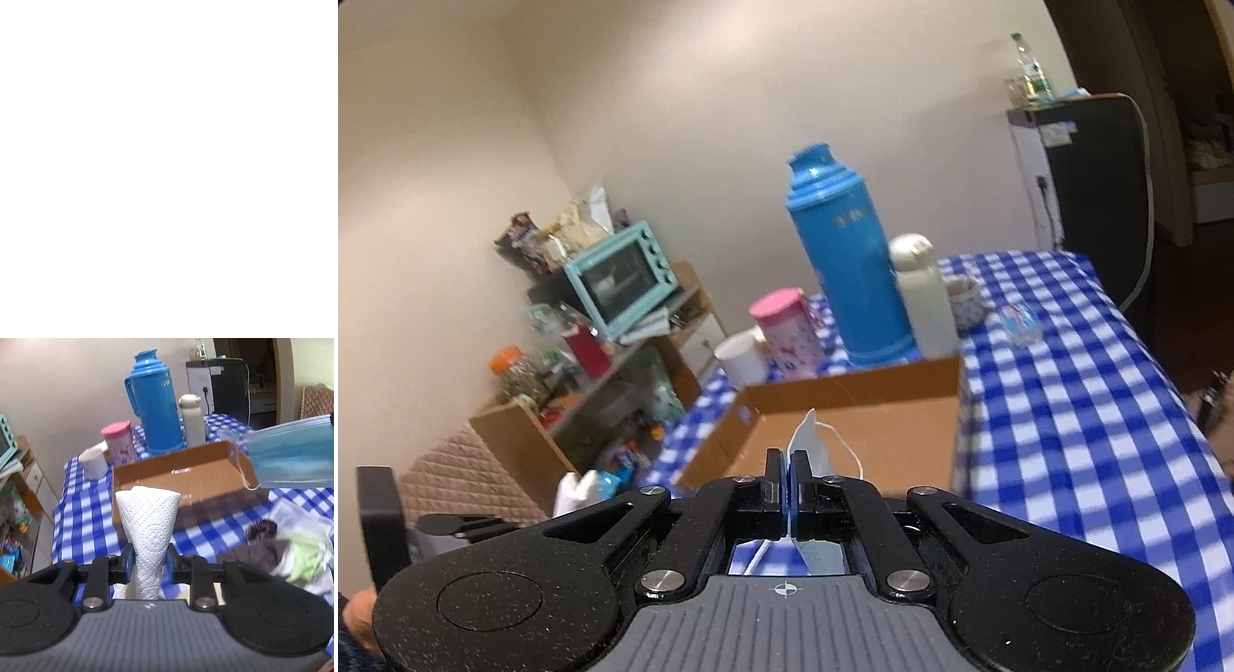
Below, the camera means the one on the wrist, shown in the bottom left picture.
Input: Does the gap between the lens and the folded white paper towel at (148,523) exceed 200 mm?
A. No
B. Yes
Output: A
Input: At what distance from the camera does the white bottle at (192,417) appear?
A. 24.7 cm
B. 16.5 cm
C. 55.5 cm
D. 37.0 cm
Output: C
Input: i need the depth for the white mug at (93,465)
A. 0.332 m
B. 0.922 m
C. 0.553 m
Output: C
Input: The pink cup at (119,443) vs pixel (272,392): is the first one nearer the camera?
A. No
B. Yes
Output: B
